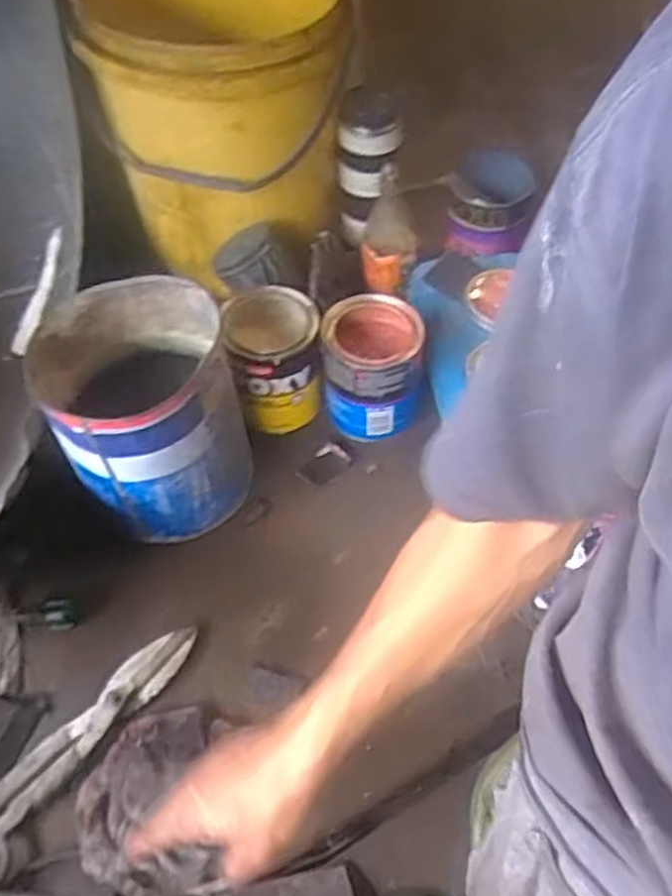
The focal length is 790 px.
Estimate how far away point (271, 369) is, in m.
0.807
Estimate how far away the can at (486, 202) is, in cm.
96.0
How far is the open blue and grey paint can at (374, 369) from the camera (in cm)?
85.3
